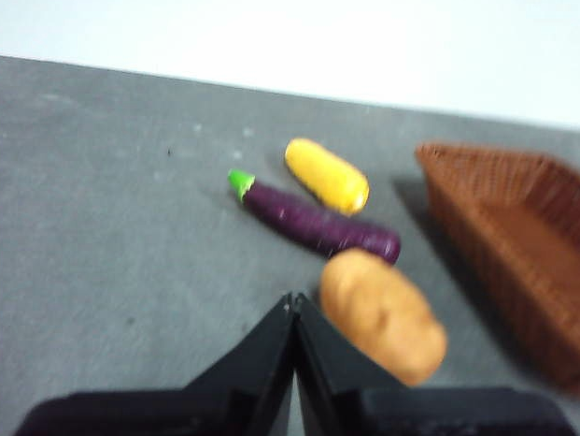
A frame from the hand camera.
Question: Which would the camera see as farther away: the spot at pixel <82, 228> or the spot at pixel <49, 153>?
Answer: The spot at pixel <49, 153>.

Question: Locate a dark grey table with one point.
Answer: <110, 211>

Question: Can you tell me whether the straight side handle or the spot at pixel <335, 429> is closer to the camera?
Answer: No straight side handle visible.

Question: distance from the spot at pixel <172, 321> to the purple vegetable at <315, 220>? A rough figure will do. Don't use digits.
Answer: One hundred forty-three millimetres.

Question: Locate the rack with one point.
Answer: Not in this picture.

Question: In three-dimensional space, how far apart are the spot at pixel <10, 167> and the spot at pixel <524, 336>? A rough figure will do. Don't use digits.
Answer: Four hundred fifty-seven millimetres.

Question: Do you have the basket in sight?
Answer: Yes.

